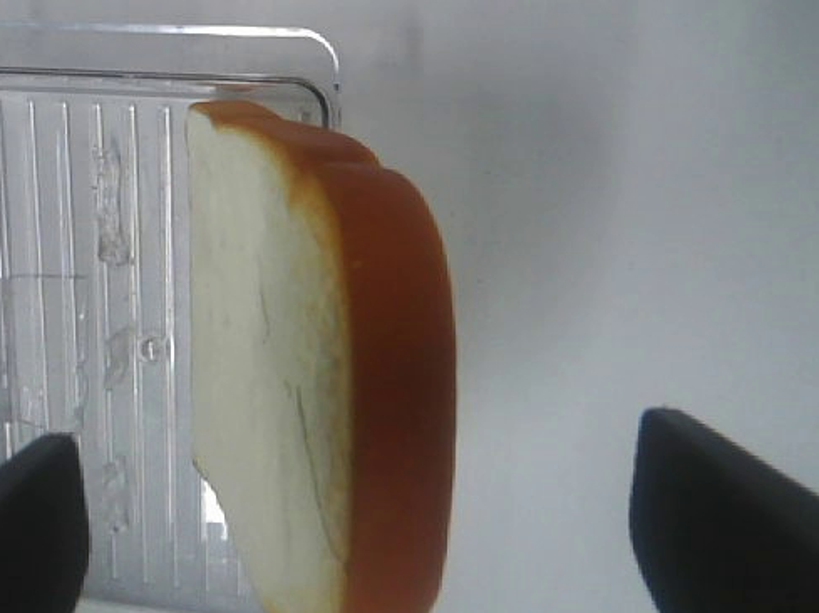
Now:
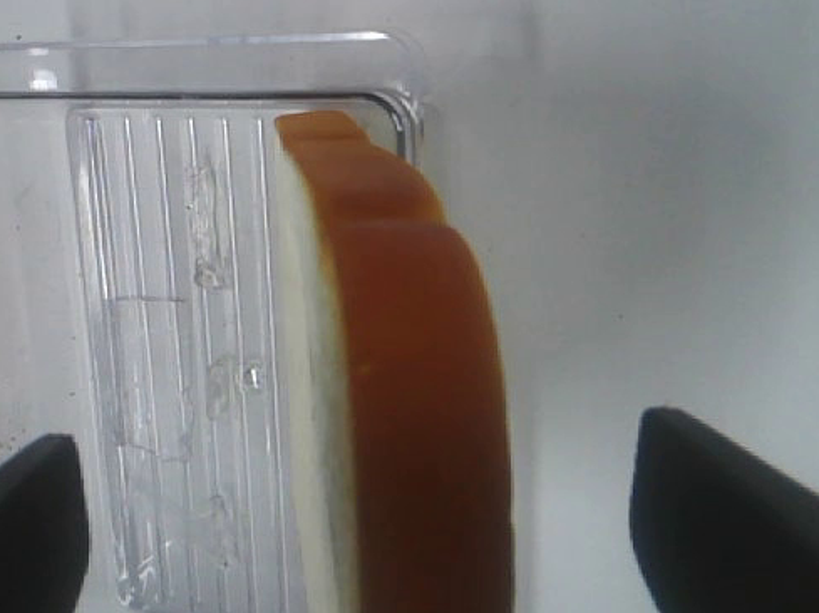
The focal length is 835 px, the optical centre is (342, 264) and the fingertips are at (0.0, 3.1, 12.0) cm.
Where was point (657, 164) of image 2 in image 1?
[512, 158]
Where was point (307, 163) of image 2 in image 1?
[257, 127]
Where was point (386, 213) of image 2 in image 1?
[348, 159]
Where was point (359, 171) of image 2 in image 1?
[308, 134]
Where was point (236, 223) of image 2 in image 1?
[141, 203]
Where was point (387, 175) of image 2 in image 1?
[333, 137]
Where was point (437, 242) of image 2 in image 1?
[394, 176]
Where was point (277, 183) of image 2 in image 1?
[195, 161]
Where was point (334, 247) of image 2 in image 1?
[318, 180]
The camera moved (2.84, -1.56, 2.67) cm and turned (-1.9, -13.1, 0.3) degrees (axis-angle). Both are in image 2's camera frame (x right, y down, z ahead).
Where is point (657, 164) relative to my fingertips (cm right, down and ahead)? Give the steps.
Match in image 1: (512, 158)
Lens distortion: small
With the camera's turn undone = (512, 158) rotated by (1.9, 13.1, -0.3) degrees = (725, 119)
Disparity in x = 725 - 657 = 68 px
Pixels from centre = 725 - 342 = 383 px
Depth = (focal length · move right - pixels from centre · move ahead) / disparity = (835 · 2.84 - 383 · 2.67) / 68 = (2371.4 - 1022.61) / 68 = 1348.79 / 68 = 19.8 cm
Right of the camera = (x - centre x) · depth / focal length = (657 - 342) · 19.8 / 835 = 7.5 cm
Down from the camera = (y - centre y) · depth / focal length = (164 - 264) · 19.8 / 835 = -2.4 cm
Offset = (right, down, depth) - fingertips = (7.5, -2.4, 19.8) - (0.0, 3.1, 12.0) = (7.5, -5.5, 7.8) cm
Would closing now pinch that exact spot? no
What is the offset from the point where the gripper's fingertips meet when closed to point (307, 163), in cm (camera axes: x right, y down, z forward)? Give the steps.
Match in image 1: (257, 127)
Lens distortion: small
With the camera's turn undone = (257, 127) rotated by (1.9, 13.1, -0.3) degrees = (448, 98)
Disparity in x = 448 - 307 = 141 px
Pixels from centre = 448 - 342 = 106 px
Depth = (focal length · move right - pixels from centre · move ahead) / disparity = (835 · 2.84 - 106 · 2.67) / 141 = (2371.4 - 283.02) / 141 = 2088.38 / 141 = 14.8 cm
Right of the camera = (x - centre x) · depth / focal length = (307 - 342) · 14.8 / 835 = -0.6 cm
Down from the camera = (y - centre y) · depth / focal length = (163 - 264) · 14.8 / 835 = -1.8 cm
Offset = (right, down, depth) - fingertips = (-0.6, -1.8, 14.8) - (0.0, 3.1, 12.0) = (-0.6, -4.9, 2.8) cm
Would closing now pinch that exact spot? no
